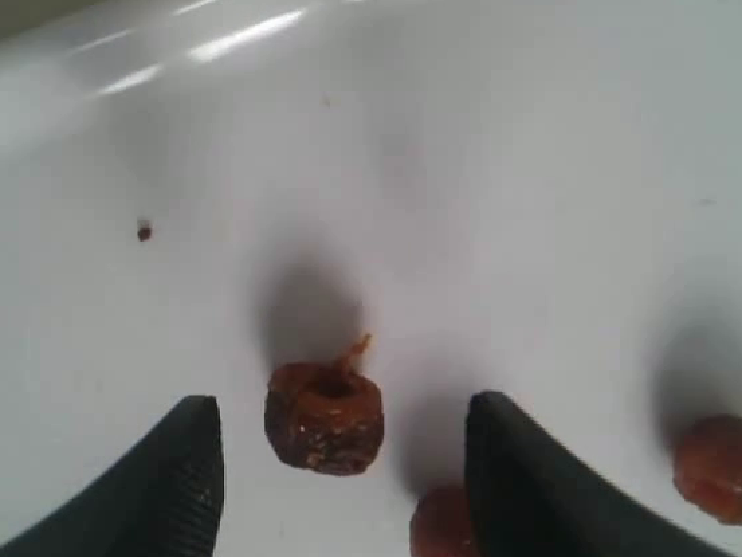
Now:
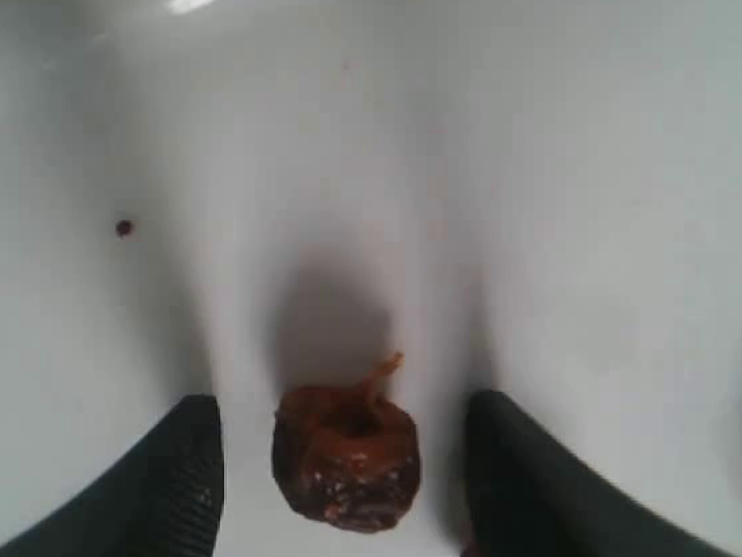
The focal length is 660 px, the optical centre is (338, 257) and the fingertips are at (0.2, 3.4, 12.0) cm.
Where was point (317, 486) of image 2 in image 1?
[301, 437]
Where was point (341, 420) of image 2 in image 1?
[321, 385]
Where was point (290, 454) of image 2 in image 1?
[280, 413]
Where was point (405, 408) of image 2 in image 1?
[373, 379]
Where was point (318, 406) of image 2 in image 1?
[302, 376]
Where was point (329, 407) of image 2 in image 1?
[311, 377]
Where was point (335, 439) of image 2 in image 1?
[316, 400]
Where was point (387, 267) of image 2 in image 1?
[359, 263]
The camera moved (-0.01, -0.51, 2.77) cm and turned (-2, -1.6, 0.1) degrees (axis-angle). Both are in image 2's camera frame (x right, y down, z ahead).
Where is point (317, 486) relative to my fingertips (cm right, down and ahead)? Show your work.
In image 1: (301, 437)
Lens distortion: small
Without the rotation = (301, 437) rotated by (2, 1.6, -0.1) degrees = (320, 412)
Parallax in y = 412 − 486 = -74 px
Pixels from centre = 412 − 257 = 155 px
Depth = (focal length × move down − pixels from centre × move ahead) / parallax = (660 × (-0.51) − 155 × 2.77) / (-74) = (-336.6 − 429.35) / (-74) = -765.95 / (-74) = 10.4 cm
Right of the camera = (x − centre x) × depth / focal length = (317 − 338) × 10.4 / 660 = -0.3 cm
Down from the camera = (y − centre y) × depth / focal length = (486 − 257) × 10.4 / 660 = 3.6 cm
Offset = (right, down, depth) − fingertips = (-0.3, 3.6, 10.4) − (0.2, 3.4, 12.0) = (-0.5, 0.2, -1.6) cm
Between the fingers? yes
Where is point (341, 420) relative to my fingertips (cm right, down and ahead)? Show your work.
In image 1: (321, 385)
Lens distortion: small
Without the rotation = (321, 385) rotated by (2, 1.6, -0.1) degrees = (340, 361)
Parallax in y = 361 − 420 = -59 px
Pixels from centre = 361 − 257 = 104 px
Depth = (focal length × move down − pixels from centre × move ahead) / parallax = (660 × (-0.51) − 104 × 2.77) / (-59) = (-336.6 − 288.08) / (-59) = -624.68 / (-59) = 10.6 cm
Right of the camera = (x − centre x) × depth / focal length = (341 − 338) × 10.6 / 660 = 0.0 cm
Down from the camera = (y − centre y) × depth / focal length = (420 − 257) × 10.6 / 660 = 2.6 cm
Offset = (right, down, depth) − fingertips = (0.0, 2.6, 10.6) − (0.2, 3.4, 12.0) = (-0.2, -0.8, -1.4) cm
Between the fingers? maybe
